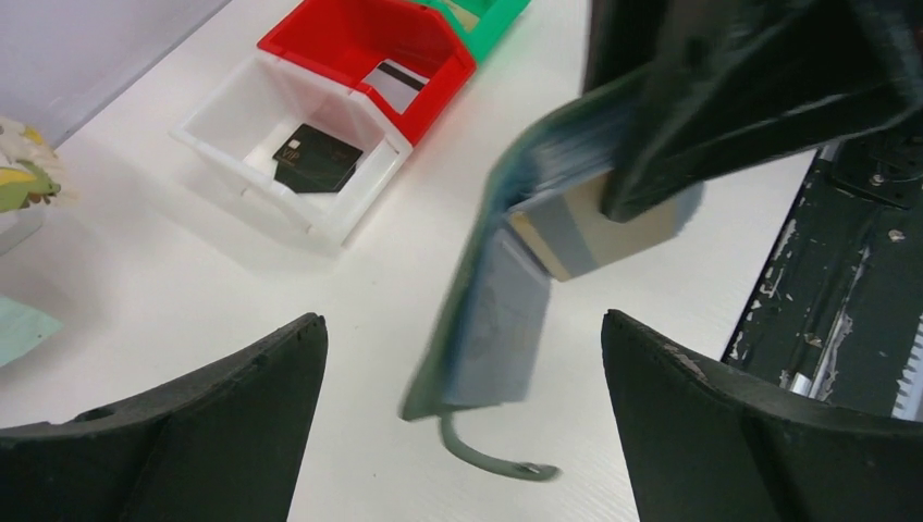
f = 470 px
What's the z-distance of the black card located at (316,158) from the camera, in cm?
That's 48.7 centimetres.
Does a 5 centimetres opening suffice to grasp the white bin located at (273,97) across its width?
No
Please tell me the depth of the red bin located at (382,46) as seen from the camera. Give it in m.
Around 0.531 metres.
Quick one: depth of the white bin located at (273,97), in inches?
Depth: 19.2 inches.
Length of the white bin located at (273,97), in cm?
Around 18.3 centimetres, longest side.
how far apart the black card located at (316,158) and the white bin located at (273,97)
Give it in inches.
My estimate is 3.1 inches.
